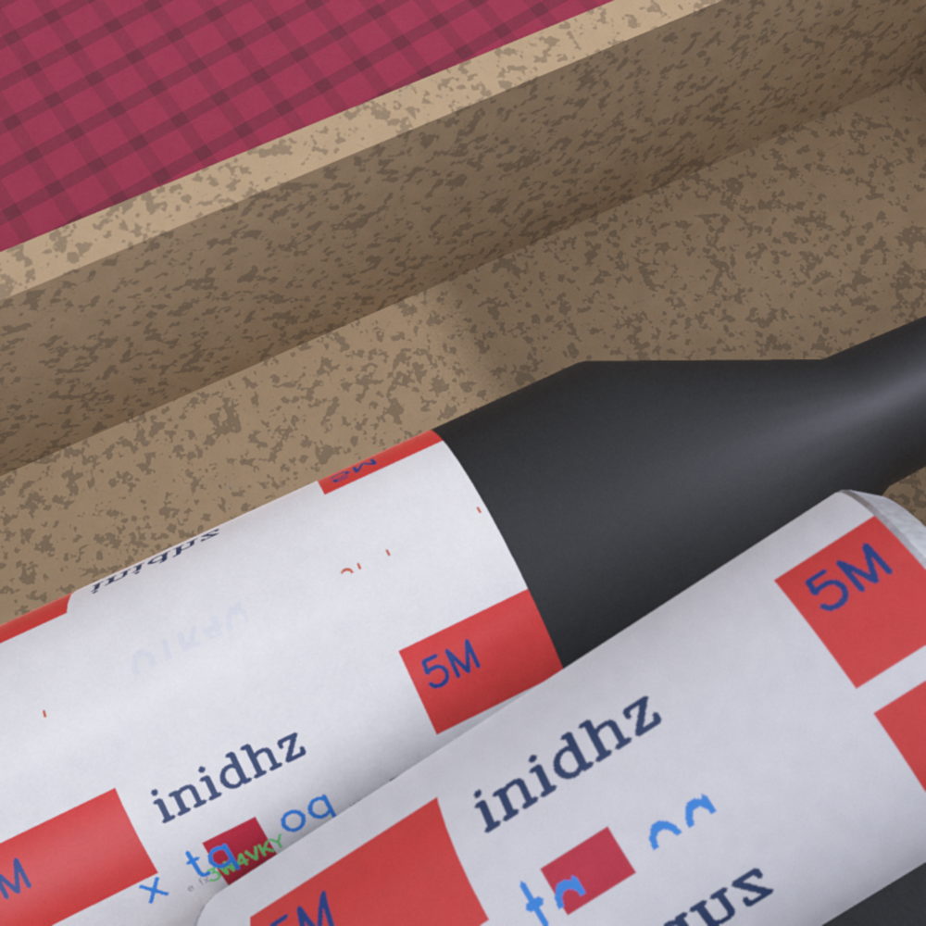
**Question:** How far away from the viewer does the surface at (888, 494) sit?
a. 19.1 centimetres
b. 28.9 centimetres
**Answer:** b.

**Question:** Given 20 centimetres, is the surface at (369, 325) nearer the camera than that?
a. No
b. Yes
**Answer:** a.

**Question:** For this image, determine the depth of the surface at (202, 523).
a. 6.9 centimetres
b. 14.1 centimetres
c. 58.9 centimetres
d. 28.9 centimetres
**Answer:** d.

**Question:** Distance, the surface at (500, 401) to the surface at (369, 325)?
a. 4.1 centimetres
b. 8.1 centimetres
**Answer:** b.

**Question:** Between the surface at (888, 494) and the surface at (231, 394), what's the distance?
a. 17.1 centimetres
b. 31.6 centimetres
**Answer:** a.

